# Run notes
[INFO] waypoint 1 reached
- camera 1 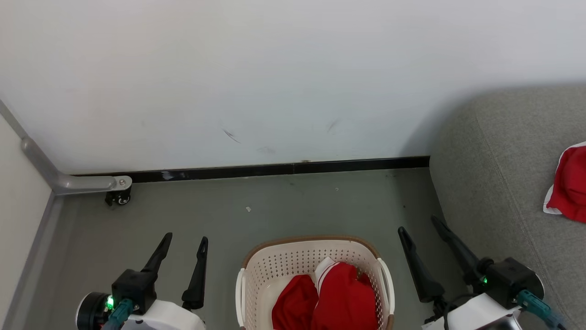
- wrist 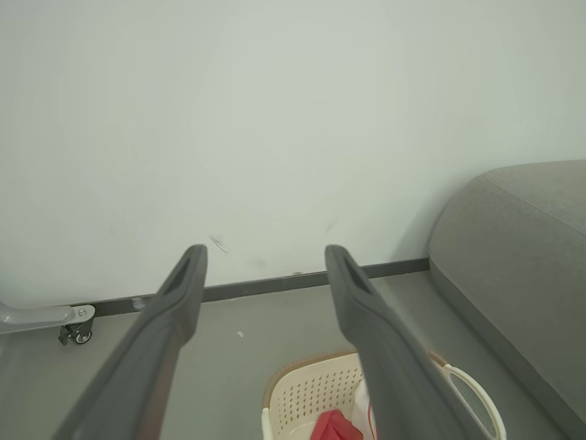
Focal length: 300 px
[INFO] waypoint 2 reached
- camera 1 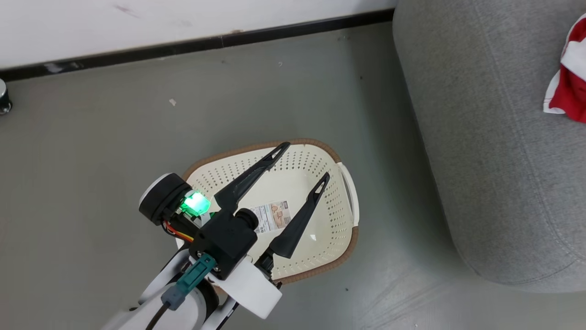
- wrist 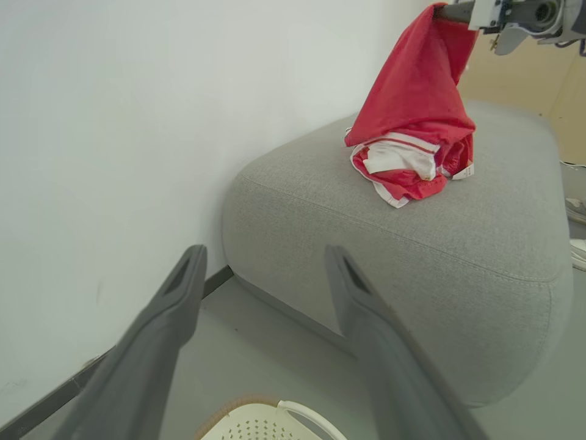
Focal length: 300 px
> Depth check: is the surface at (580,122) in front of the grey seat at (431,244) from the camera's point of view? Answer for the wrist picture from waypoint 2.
No.
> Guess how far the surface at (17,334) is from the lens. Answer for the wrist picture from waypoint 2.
398 millimeters.
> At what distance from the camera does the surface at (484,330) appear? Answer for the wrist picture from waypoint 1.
647 millimeters.
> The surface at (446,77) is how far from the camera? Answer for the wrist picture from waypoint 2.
423 millimeters.
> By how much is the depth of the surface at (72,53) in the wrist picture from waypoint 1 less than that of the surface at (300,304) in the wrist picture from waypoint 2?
180 millimeters.
